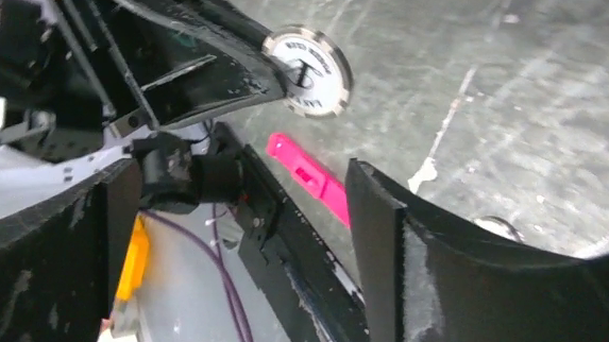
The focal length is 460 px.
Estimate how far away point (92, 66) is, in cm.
22.7
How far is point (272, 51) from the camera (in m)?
0.179
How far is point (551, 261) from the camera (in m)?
0.064
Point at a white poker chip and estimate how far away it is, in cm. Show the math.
Location: (298, 47)
Endpoints: (292, 25), (331, 116)
Apparent span = √((331 - 292)² + (116 - 25)²) = 99 px
Physical span ≈ 3.7 cm
Distance = focal length · physical span / apparent span = 460 · 3.7 / 99 = 17.2 cm
